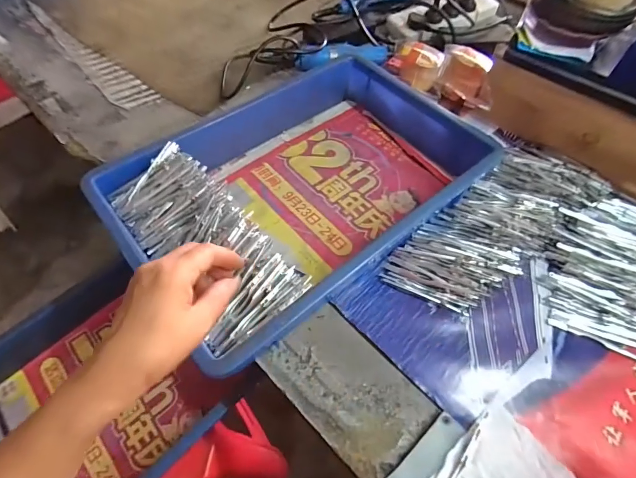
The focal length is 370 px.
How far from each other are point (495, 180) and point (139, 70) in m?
0.63

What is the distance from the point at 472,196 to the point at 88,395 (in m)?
0.47

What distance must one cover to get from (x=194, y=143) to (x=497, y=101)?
1.539 ft

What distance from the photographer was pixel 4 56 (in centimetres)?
69.0

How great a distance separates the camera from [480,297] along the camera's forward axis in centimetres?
43.3

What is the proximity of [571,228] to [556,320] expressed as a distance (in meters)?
0.13

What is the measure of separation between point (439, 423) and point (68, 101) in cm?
71.6

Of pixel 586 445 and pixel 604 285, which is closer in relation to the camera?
pixel 586 445

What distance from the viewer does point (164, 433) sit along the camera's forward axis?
50.0cm

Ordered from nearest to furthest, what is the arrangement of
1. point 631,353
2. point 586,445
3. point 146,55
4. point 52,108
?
point 586,445, point 631,353, point 52,108, point 146,55

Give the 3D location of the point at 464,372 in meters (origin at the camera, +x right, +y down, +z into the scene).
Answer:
(0.152, 0.137, 0.383)

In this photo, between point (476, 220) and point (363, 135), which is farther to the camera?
point (363, 135)

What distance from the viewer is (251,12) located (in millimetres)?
811

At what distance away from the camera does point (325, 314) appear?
41.8 centimetres

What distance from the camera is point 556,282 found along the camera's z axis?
445mm

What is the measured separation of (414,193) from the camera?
0.51 meters

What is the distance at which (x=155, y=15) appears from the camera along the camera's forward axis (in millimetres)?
782

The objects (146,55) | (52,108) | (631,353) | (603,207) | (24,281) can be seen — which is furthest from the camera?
(24,281)

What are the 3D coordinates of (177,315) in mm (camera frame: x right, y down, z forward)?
(-100, 54, 265)

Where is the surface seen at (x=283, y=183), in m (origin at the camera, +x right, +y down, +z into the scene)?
(-0.049, -0.078, 0.522)

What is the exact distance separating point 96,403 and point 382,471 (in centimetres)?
24.7

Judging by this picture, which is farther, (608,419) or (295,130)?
(295,130)

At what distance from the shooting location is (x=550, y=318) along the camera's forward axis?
0.43 metres
